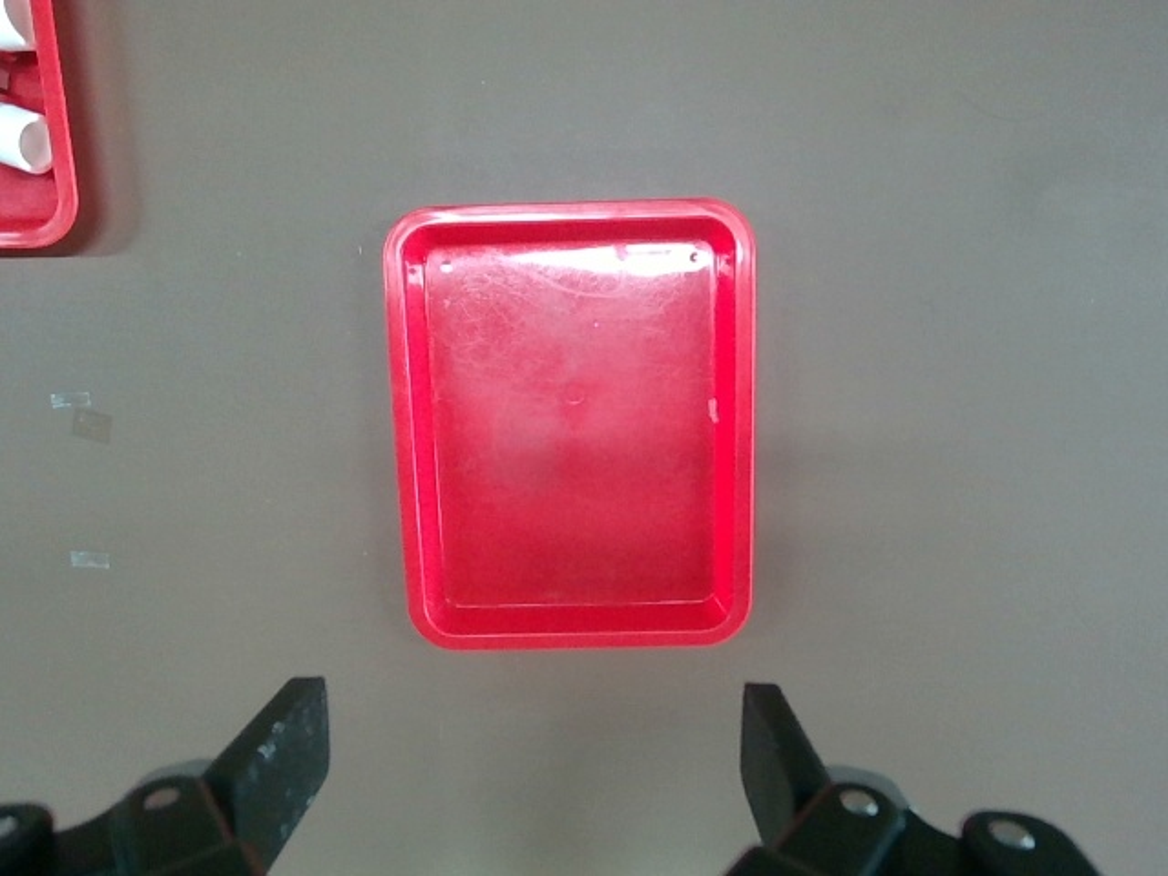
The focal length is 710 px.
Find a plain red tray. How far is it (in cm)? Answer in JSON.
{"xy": [566, 420], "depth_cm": 55.1}
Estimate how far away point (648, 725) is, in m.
0.592
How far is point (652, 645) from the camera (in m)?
0.549
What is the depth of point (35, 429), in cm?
56.1
